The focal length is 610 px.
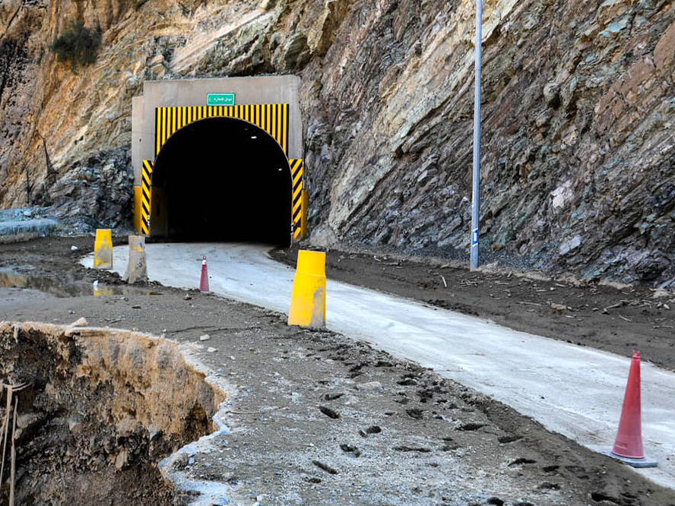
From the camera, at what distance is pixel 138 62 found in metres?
28.0

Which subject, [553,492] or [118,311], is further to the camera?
[118,311]

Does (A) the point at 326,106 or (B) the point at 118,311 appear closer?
(B) the point at 118,311

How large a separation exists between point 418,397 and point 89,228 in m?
20.5

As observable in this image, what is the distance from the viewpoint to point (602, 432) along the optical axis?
15.1ft

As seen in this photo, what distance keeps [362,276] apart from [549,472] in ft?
33.7

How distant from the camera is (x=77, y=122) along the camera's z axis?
28.8 meters

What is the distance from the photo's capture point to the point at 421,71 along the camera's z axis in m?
17.7

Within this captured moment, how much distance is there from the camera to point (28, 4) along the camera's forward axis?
33.7 meters

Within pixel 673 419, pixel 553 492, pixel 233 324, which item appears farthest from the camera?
pixel 233 324

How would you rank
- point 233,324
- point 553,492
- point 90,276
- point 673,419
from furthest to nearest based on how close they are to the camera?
point 90,276, point 233,324, point 673,419, point 553,492

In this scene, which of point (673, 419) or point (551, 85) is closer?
point (673, 419)

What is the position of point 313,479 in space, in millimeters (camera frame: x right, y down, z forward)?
(-134, 1266, 3441)

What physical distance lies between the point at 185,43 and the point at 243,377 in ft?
83.3

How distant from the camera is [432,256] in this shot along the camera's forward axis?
584 inches

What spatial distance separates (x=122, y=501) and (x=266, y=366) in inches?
98.1

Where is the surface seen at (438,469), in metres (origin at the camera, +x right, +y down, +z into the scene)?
(0.60, 1.29, 3.67)

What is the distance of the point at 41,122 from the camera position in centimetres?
3138

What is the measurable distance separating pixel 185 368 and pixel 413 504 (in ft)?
11.1

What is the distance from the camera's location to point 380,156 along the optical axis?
60.6 ft

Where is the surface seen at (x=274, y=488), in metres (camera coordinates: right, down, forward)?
(-0.33, 1.26, 3.27)

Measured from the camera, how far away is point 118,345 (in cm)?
701

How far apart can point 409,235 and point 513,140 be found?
359 cm
